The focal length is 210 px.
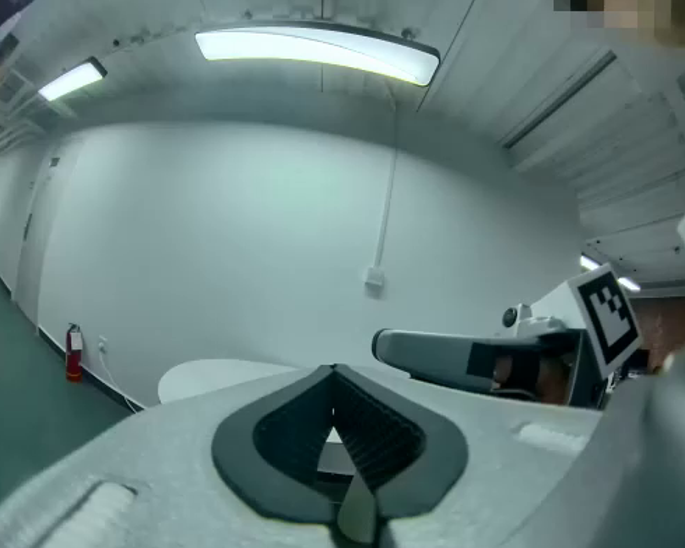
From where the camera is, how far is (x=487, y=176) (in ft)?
4.072

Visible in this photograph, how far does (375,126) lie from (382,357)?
4.898 ft

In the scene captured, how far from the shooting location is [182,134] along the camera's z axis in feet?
3.672

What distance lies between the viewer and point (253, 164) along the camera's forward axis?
113.8 centimetres

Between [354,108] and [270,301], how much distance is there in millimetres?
1364

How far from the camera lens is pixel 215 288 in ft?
3.549

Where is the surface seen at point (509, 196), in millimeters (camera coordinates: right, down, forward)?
(1224, -554, 1251)

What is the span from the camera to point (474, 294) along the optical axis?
3.874ft

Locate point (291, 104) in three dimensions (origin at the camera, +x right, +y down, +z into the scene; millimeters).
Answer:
(-349, -1168, 1178)

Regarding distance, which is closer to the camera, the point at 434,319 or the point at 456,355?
the point at 456,355

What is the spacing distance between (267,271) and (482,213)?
1.397 metres

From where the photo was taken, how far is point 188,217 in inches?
43.18

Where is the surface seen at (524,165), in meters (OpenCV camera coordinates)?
(1.383, -0.801, 1.185)

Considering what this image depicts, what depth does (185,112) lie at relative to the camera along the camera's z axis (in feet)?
3.698

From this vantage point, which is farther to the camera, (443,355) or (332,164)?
(332,164)

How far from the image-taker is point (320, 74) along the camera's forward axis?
109.7cm

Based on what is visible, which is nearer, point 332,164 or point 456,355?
point 456,355

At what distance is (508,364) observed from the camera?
98mm

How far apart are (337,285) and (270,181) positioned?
0.729 m

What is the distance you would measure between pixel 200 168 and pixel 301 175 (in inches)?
27.13

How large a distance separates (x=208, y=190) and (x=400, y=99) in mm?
1440
